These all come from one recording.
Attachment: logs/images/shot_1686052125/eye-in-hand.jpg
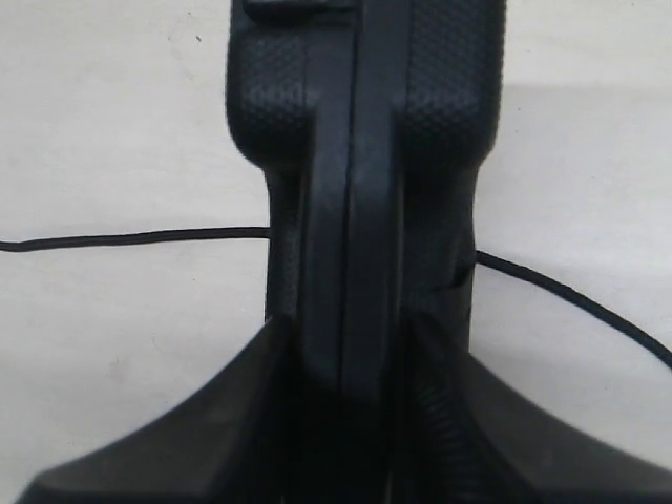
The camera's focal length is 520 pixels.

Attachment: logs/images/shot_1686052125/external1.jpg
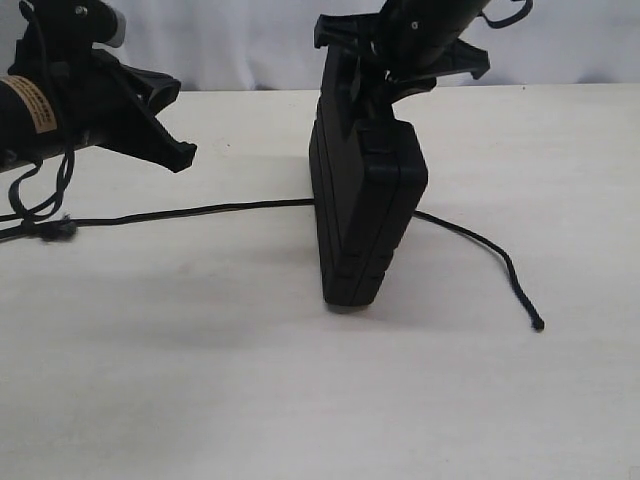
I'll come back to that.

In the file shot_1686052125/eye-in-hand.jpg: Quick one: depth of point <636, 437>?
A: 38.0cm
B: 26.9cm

B

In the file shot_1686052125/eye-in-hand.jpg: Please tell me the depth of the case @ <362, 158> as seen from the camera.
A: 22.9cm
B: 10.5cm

B

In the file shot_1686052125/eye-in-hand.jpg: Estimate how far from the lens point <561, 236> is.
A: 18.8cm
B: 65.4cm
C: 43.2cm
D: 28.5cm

D

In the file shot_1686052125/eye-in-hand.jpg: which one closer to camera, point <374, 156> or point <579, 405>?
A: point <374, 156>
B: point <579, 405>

A

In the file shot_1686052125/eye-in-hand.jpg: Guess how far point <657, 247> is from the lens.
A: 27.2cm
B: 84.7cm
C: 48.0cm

A

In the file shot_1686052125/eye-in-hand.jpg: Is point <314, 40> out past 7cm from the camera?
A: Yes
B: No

A

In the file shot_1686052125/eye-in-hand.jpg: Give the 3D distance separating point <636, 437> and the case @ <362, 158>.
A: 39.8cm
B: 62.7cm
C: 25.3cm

C

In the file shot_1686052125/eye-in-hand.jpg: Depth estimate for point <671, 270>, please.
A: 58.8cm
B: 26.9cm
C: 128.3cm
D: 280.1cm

B

